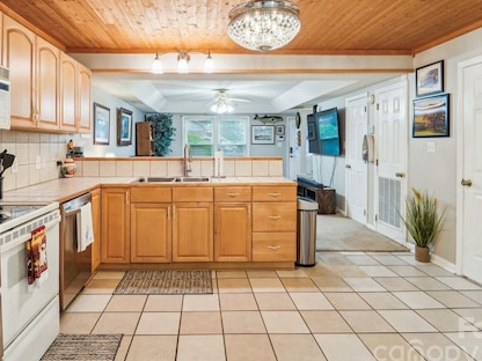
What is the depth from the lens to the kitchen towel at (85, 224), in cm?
264.5
